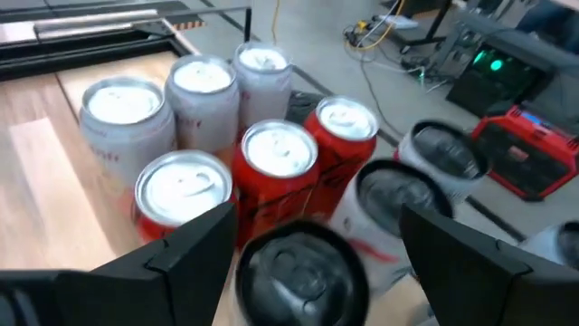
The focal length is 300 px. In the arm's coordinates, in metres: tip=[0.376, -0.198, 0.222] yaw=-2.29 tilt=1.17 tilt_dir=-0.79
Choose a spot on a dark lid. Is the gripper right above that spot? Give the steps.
Dark lid: at (300, 276)
Where the gripper would land: (307, 248)
Error right in the picture ≈ -0.002 m
Error up in the picture ≈ -0.013 m
Picture right, in the arm's axes = (cos(yaw), sin(yaw)) = (cos(-2.29), sin(-2.29)) = (-0.659, -0.752)
Picture up, in the arm's axes = (-sin(yaw), cos(yaw)) = (0.752, -0.659)
Move = error right · picture right + error up · picture up = -0.002 · (-0.659, -0.752) + (-0.013) · (0.752, -0.659) = (-0.008, 0.010) m
New position = tip + move = (0.376, -0.198) + (-0.008, 0.010) = (0.368, -0.188) m
Length of the move = √((-0.008)² + 0.010²) = 0.013 m
Lined up (within 0.02 m)? 0.013 < 0.02, so yes
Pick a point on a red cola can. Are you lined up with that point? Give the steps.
Red cola can: at (184, 186)
Where the gripper would land: (307, 248)
Error right in the picture ≈ -0.066 m
Error up in the picture ≈ 0.048 m
Picture right, in the arm's axes = (cos(yaw), sin(yaw)) = (cos(-2.29), sin(-2.29)) = (-0.659, -0.752)
Picture up, in the arm's axes = (-sin(yaw), cos(yaw)) = (0.752, -0.659)
Move = error right · picture right + error up · picture up = -0.066 · (-0.659, -0.752) + 0.048 · (0.752, -0.659) = (0.080, 0.018) m
New position = tip + move = (0.376, -0.198) + (0.080, 0.018) = (0.456, -0.180) m
Length of the move = √(0.080² + 0.018²) = 0.082 m
Lined up (within 0.02 m)? 0.082 ≥ 0.02, so no
